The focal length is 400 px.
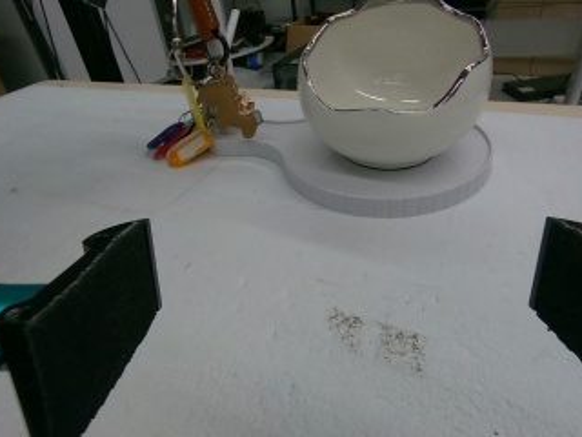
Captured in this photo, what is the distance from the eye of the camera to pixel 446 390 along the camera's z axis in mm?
169

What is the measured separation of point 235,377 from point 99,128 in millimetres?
380

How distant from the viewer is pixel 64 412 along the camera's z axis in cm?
6.3

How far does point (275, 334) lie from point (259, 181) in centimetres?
15.3

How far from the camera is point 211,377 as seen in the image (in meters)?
0.187

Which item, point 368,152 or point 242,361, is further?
point 368,152

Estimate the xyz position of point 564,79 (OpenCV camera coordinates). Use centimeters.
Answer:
(136.9, -69.7, 192.5)

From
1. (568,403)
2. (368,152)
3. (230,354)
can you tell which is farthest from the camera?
(368,152)

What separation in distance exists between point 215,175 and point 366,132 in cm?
14.5

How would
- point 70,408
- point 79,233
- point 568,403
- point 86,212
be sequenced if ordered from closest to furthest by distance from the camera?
point 70,408
point 568,403
point 79,233
point 86,212

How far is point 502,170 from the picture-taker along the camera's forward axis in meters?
0.299

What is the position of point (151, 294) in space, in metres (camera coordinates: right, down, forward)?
(-0.031, 0.017, 0.090)

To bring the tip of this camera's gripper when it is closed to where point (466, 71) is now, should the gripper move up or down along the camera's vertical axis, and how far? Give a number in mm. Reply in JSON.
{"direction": "up", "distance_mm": 94}

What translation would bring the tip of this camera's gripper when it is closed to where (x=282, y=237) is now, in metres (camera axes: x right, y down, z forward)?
(-0.017, 0.006, 0.152)

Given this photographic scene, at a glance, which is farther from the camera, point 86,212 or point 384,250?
point 86,212

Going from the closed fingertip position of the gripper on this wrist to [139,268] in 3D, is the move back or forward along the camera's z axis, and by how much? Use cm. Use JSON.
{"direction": "back", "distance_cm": 2.7}

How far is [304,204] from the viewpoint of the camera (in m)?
0.292

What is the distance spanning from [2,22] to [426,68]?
2049 millimetres

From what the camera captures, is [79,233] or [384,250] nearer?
[384,250]

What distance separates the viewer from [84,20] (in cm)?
117.9

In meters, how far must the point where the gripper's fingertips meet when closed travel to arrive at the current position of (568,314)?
0.058

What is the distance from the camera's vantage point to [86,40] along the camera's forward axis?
3.991 ft

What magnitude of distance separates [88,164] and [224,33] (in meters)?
0.181

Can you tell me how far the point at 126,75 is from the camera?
1.574 meters

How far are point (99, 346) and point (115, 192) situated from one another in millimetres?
293

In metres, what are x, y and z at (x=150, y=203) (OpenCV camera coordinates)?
(-0.112, -0.012, 0.317)

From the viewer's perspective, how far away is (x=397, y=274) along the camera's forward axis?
0.743 ft
